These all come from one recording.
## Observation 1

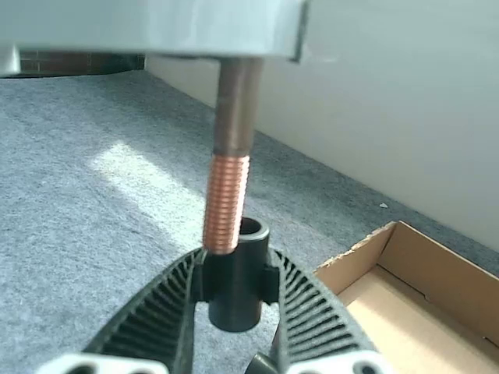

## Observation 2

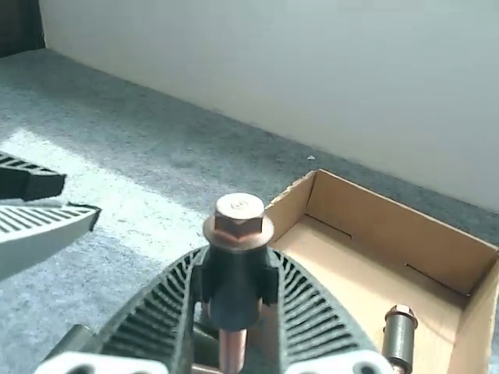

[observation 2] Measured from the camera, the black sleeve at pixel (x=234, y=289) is 11.1 centimetres away.
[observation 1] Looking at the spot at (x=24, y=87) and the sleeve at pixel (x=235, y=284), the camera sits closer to the sleeve at pixel (x=235, y=284).
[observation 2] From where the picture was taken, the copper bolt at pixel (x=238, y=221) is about 10.3 centimetres away.
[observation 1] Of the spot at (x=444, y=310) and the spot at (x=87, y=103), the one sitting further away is the spot at (x=87, y=103).
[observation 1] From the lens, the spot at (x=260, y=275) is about 11.4 centimetres away.
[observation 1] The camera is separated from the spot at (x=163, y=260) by 28.9 centimetres.
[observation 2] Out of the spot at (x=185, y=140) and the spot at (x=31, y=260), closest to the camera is the spot at (x=31, y=260).
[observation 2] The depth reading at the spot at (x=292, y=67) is 45.1 centimetres.
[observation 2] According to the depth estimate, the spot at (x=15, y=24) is 60.5 centimetres from the camera.
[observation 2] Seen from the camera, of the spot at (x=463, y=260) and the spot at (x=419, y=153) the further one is the spot at (x=419, y=153).
